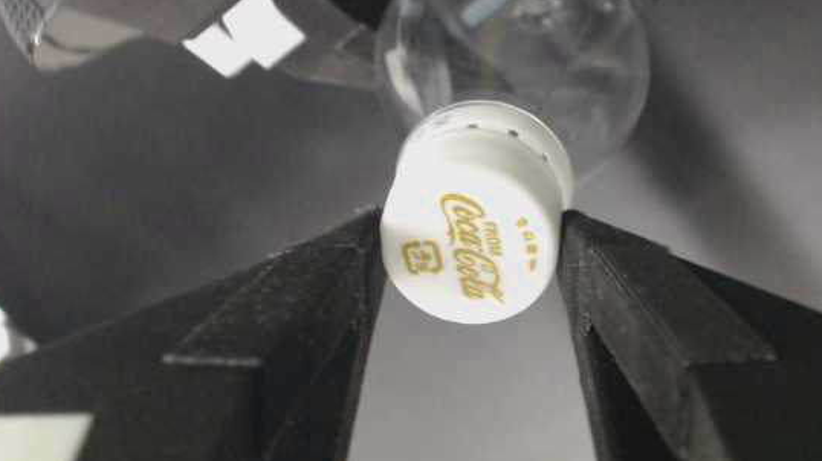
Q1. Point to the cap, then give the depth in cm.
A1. (477, 226), 15.7 centimeters

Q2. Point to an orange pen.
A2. I don't see an orange pen.

